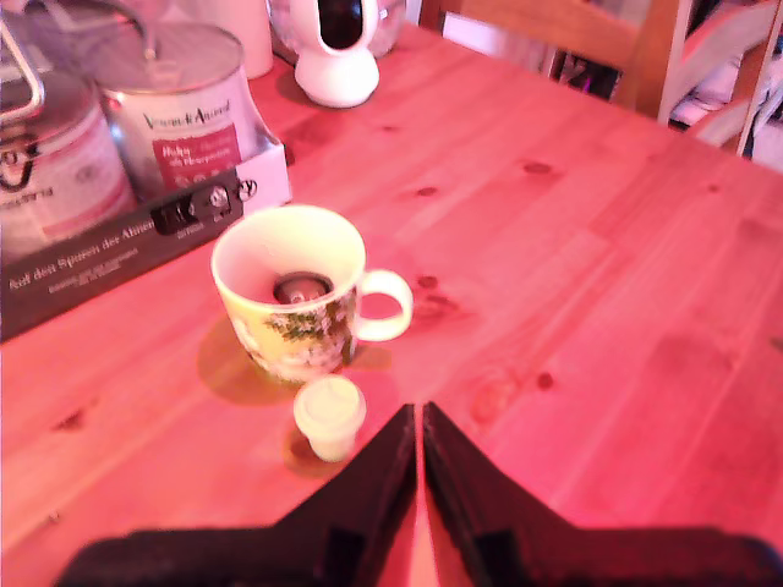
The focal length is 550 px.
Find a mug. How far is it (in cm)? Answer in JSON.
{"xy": [300, 341], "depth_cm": 29.8}
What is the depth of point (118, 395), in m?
0.329
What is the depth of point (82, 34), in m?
0.375
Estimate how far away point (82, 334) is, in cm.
35.7
